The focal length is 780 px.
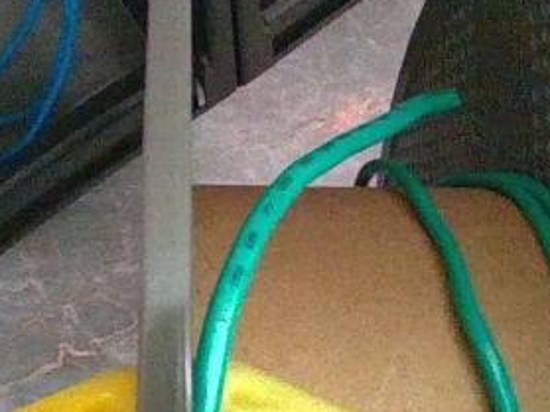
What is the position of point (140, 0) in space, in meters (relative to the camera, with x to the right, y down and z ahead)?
(-0.050, -0.077, 0.281)

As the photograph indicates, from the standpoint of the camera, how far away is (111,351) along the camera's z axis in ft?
0.99

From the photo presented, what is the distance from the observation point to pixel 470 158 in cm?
16.1

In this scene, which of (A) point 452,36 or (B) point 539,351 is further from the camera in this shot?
(A) point 452,36

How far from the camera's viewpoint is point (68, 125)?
0.28 m

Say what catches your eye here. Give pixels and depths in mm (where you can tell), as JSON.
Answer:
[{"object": "grey spool", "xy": [168, 115]}, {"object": "brown cardboard core", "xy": [383, 282], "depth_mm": 111}, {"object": "green cable", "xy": [239, 269]}]

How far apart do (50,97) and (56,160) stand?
21 mm

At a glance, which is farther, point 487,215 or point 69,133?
point 69,133

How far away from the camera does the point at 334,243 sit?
0.369 ft

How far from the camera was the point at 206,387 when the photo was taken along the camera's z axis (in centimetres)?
7.4

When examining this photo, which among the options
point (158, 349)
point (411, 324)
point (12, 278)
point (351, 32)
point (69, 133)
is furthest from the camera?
point (351, 32)

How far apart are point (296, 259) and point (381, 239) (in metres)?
0.01

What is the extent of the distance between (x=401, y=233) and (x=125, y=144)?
16.7cm

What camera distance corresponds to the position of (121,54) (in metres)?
0.30

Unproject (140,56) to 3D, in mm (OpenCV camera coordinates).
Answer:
(-53, -59, 299)

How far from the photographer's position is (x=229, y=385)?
8.6 cm

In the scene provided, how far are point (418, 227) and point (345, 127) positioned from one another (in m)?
0.22

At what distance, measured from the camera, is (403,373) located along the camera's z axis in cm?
10.6
